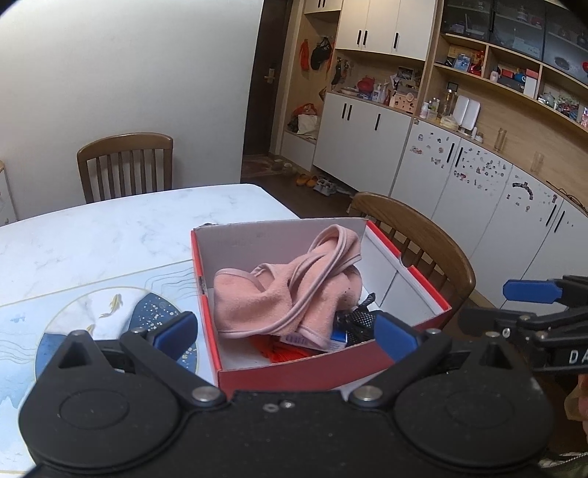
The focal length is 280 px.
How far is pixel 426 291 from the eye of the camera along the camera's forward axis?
32.5 cm

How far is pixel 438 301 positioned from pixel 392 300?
0.09 m

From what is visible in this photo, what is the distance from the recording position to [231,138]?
131.4cm

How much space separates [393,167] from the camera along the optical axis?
1.95 metres

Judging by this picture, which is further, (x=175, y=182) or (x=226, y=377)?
(x=175, y=182)

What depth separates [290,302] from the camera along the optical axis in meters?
0.27

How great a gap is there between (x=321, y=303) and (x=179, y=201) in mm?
474

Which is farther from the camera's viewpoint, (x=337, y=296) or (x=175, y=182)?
(x=175, y=182)

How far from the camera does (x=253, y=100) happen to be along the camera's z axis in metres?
2.71

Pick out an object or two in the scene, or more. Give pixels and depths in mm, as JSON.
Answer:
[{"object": "red shoebox", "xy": [294, 371], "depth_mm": 221}, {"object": "blue-and-white packet", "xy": [336, 336], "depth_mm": 293}, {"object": "round blue-and-white fish mat", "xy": [110, 316], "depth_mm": 321}, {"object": "white marble table", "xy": [110, 235], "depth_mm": 461}, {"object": "crumpled pink cloth", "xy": [283, 294], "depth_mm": 273}]

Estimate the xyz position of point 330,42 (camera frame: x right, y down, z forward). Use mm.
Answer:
(436, -2286, 2366)

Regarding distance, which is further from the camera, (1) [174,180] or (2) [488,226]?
(2) [488,226]

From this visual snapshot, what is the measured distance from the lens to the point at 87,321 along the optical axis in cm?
30.1

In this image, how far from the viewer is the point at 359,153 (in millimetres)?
2195

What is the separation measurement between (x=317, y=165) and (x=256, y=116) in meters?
0.95

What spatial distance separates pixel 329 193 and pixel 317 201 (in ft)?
0.64

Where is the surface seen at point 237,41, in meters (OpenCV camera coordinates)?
(-0.252, -0.993, 1.008)

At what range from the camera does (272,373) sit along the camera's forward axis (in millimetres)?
211
